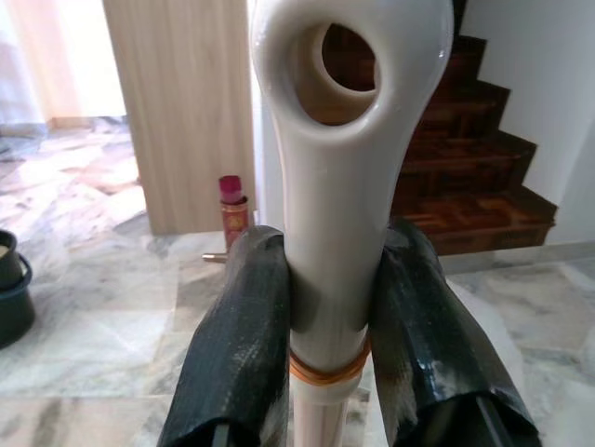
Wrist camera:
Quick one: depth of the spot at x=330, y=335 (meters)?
Approximately 0.089 m
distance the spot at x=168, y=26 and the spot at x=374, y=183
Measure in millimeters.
Approximately 1371 mm
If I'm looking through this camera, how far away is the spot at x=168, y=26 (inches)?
Approximately 47.5 in
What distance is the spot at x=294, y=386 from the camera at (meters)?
Approximately 0.110 m
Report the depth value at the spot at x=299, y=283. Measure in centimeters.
Approximately 8.1 cm
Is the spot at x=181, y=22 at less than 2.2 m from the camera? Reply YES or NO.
YES
